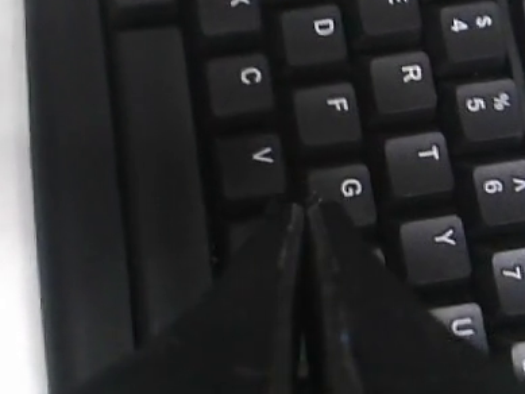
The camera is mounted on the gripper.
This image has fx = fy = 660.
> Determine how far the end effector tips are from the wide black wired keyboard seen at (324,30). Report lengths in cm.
Approximately 6.2 centimeters
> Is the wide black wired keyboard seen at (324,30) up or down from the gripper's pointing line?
Up
